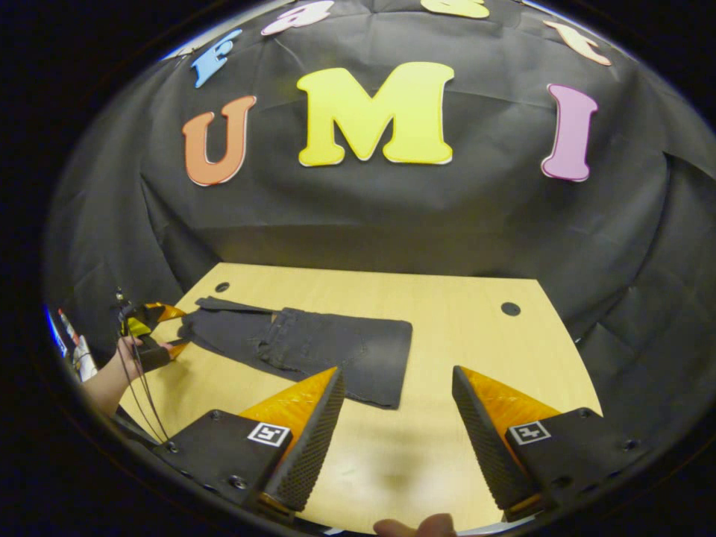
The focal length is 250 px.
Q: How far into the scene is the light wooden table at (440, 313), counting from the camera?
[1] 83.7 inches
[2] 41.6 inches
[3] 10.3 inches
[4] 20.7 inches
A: 4
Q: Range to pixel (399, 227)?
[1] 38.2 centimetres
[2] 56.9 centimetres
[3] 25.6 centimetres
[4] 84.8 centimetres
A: 2
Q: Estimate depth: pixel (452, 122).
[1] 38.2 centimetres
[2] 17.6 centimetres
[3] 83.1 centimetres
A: 1
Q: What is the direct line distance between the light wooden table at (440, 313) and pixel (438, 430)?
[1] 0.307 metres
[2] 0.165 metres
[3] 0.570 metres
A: 1
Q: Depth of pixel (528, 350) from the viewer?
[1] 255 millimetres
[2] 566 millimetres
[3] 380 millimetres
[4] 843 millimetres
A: 3
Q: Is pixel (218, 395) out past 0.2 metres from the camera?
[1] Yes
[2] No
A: 1
